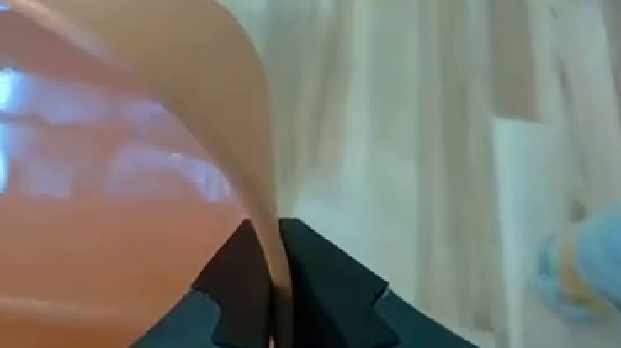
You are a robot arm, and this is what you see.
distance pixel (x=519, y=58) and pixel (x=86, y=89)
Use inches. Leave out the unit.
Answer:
13.7
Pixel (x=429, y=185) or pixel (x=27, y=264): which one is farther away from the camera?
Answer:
pixel (x=429, y=185)
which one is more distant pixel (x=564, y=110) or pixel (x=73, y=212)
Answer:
pixel (x=564, y=110)
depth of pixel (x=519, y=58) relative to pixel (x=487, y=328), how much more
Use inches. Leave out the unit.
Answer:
2.7
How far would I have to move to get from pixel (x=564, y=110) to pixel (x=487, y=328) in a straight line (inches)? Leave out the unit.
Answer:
6.5
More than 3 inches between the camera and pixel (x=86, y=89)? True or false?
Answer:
True.
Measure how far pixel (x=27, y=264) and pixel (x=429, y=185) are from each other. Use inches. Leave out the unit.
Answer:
10.5
